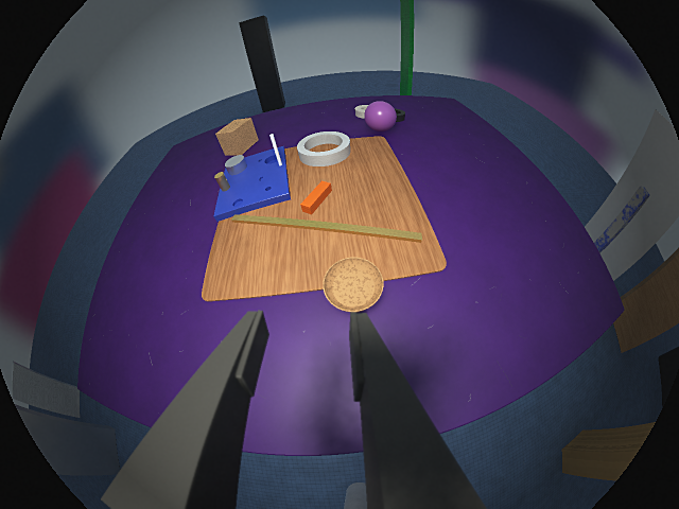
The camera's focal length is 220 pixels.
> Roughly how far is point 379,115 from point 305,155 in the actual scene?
18.9 cm.
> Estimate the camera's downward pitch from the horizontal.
56°.
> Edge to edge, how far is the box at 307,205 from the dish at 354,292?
9.9 cm.
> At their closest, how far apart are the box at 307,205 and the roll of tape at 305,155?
6.6 cm.
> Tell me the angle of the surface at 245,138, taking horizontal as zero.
90°.
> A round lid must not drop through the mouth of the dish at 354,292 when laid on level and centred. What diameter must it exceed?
6.4 cm.
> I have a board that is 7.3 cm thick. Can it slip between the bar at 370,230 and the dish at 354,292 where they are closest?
No.
